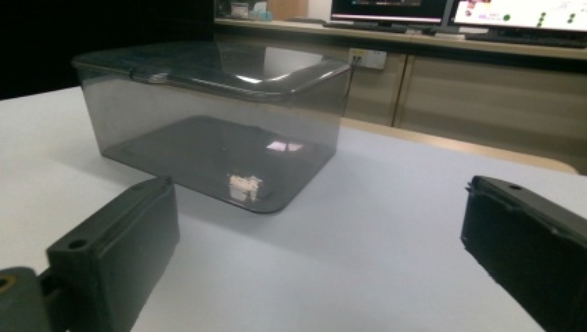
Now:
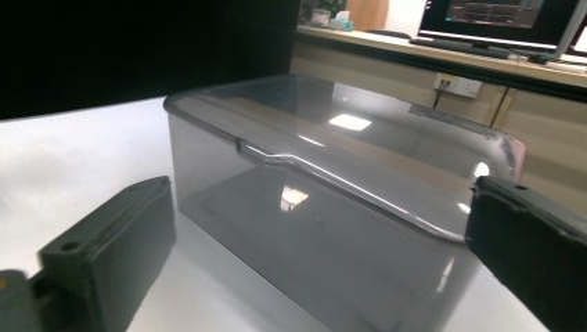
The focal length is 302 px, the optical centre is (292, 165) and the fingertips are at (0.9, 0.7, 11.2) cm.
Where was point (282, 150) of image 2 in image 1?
[161, 73]
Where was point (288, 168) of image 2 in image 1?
[168, 84]
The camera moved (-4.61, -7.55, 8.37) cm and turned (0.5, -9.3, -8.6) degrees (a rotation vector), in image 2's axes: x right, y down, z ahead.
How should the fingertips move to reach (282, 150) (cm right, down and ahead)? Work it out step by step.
Match in image 1: (161, 73)
Lens distortion: small
Without the rotation = (161, 73) rotated by (-0.5, 9.3, 8.6) degrees = (230, 66)
Parallax in y = 66 − 150 = -84 px
Pixels from centre = 66 − 165 = -99 px
Depth = (focal length × move down − pixels from centre × move ahead) ÷ parallax = (302 × (-7.55) − (-99) × 8.37) ÷ (-84) = (-2280.1 − (-828.63)) ÷ (-84) = -1451.47 ÷ (-84) = 17.3 cm
Right of the camera = (x − centre x) × depth ÷ focal length = (282 − 292) × 17.3 ÷ 302 = -0.6 cm
Down from the camera = (y − centre y) × depth ÷ focal length = (150 − 165) × 17.3 ÷ 302 = -0.9 cm
From the fingertips = (right, down, depth) − fingertips = (-0.6, -0.9, 17.3) − (0.9, 0.7, 11.2) = (-1.5, -1.6, 6.1) cm
If I closed now, would that point be between the fingertips? no
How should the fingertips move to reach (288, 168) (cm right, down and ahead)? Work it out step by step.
Match in image 1: (168, 84)
Lens distortion: small
Without the rotation = (168, 84) rotated by (-0.5, 9.3, 8.6) degrees = (235, 77)
Parallax in y = 77 − 168 = -91 px
Pixels from centre = 77 − 165 = -88 px
Depth = (focal length × move down − pixels from centre × move ahead) ÷ parallax = (302 × (-7.55) − (-88) × 8.37) ÷ (-91) = (-2280.1 − (-736.56)) ÷ (-91) = -1543.54 ÷ (-91) = 17.0 cm
Right of the camera = (x − centre x) × depth ÷ focal length = (288 − 292) × 17.0 ÷ 302 = -0.2 cm
Down from the camera = (y − centre y) × depth ÷ focal length = (168 − 165) × 17.0 ÷ 302 = 0.2 cm
From the fingertips = (right, down, depth) − fingertips = (-0.2, 0.2, 17.0) − (0.9, 0.7, 11.2) = (-1.1, -0.5, 5.8) cm
If I closed now, would that point be between the fingertips? no
